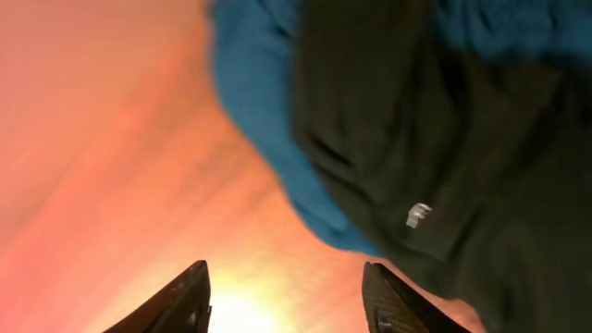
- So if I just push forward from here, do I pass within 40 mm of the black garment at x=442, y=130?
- no
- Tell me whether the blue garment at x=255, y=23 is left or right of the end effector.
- left
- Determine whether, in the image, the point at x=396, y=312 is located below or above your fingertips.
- below
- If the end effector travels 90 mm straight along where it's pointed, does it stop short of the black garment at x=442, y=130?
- yes
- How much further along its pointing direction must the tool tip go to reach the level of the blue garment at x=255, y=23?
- 305 mm
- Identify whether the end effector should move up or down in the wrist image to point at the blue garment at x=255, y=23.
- up
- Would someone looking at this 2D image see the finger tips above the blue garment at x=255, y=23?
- no
